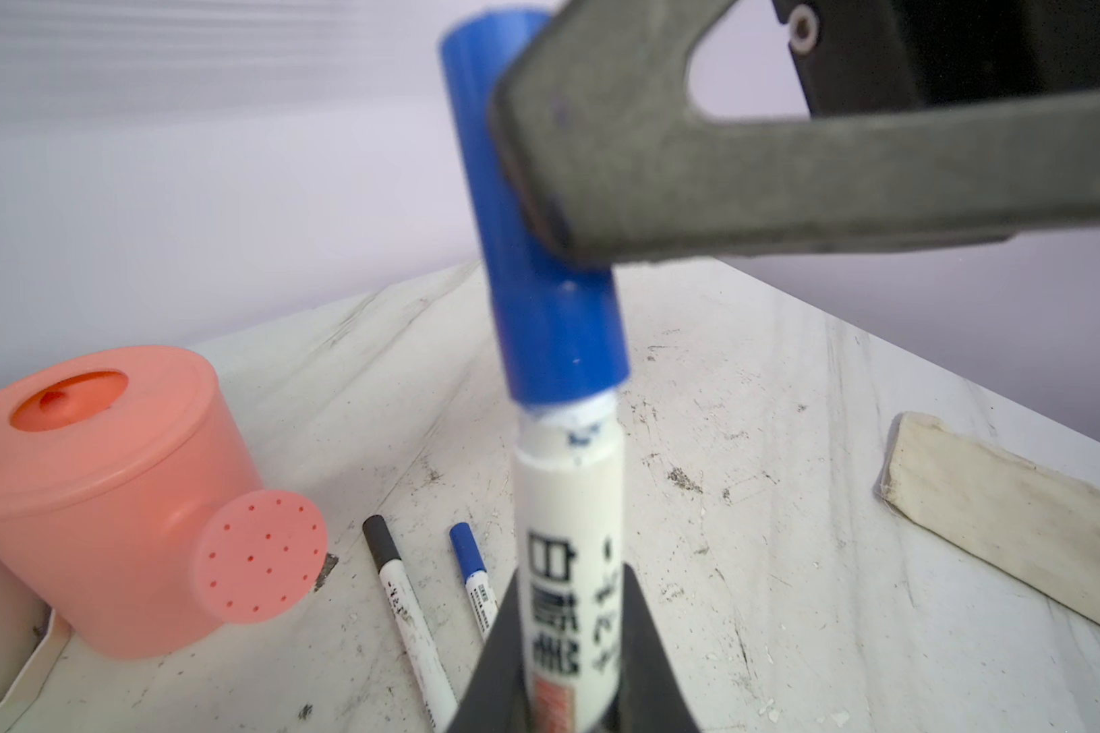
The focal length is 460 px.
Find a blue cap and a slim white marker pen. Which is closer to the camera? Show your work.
Blue cap: at (460, 535), depth ≈ 28.7 cm
Slim white marker pen: at (424, 658), depth ≈ 23.2 cm
Comparison: 23.2 < 28.7
Answer: slim white marker pen
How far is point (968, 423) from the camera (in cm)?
42.4
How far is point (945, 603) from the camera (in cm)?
28.9
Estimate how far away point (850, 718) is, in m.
0.238
